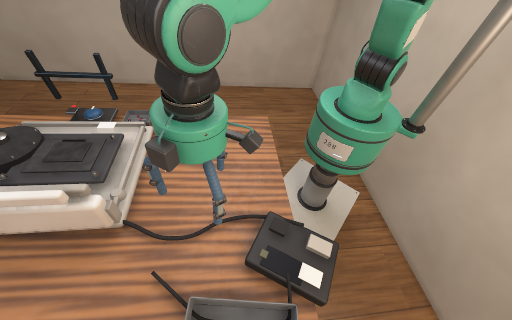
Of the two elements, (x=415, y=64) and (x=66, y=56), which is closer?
(x=415, y=64)

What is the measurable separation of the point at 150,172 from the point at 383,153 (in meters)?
1.834

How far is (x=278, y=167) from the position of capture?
106.2cm

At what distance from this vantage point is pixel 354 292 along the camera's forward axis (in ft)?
4.506

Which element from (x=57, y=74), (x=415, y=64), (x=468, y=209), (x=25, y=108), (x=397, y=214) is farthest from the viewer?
(x=25, y=108)

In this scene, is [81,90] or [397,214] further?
[81,90]

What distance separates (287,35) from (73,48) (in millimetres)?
2400

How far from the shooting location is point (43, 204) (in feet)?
1.966

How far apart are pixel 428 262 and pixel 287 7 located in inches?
102.49

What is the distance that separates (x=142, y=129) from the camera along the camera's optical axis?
1066 mm

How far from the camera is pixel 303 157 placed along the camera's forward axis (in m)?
2.143

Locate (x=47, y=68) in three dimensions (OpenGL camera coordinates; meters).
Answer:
(-2.416, 1.060, -2.506)

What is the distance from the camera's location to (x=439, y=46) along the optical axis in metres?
1.278

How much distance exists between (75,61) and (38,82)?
55.4 cm

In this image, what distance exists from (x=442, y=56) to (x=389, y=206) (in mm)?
1061

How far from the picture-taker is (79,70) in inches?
100.89

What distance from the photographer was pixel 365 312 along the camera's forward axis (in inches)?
51.41

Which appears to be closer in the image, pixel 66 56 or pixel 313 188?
pixel 313 188

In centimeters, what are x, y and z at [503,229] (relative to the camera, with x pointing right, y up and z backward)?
(114.9, -32.3, -100.4)

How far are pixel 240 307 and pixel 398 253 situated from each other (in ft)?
4.717

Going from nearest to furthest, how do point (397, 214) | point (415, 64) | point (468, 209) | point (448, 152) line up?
point (468, 209) → point (448, 152) → point (415, 64) → point (397, 214)

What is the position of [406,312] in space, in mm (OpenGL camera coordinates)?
(923, -935, -1326)

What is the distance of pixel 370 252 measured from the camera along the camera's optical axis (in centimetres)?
155.9
